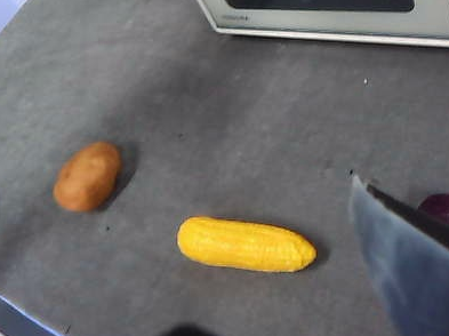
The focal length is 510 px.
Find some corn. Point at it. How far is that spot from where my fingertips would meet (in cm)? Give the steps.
Where the fingertips would meet: pixel (180, 193), depth ≈ 13.4 cm
Corn: pixel (229, 244), depth ≈ 47.2 cm
Ahead = object depth - fingertip depth = 47.2 - 13.4 = 33.8 cm
Right of the fingertips ≈ 4.4 cm
Down from the fingertips ≈ 11.1 cm
Distance = √(ahead² + right² + down²) = √(33.8² + 4.4² + 11.1²) = 35.8 cm
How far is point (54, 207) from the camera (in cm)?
65.4
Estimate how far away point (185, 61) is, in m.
0.720
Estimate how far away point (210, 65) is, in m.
0.691
